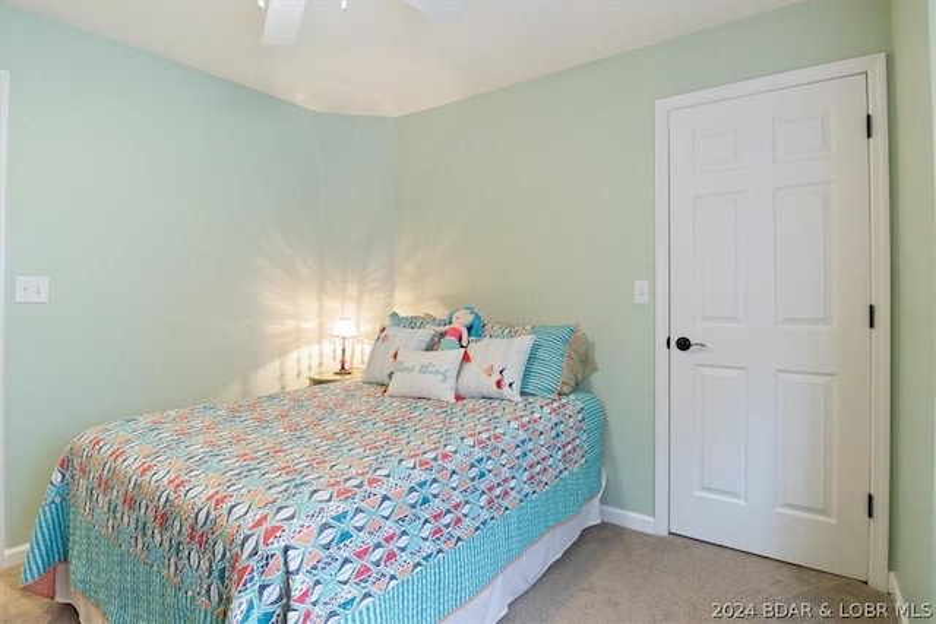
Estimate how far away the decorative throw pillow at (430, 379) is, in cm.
233.8
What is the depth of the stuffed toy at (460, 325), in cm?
263.9
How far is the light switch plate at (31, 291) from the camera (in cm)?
221.1
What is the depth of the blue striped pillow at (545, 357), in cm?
238.5
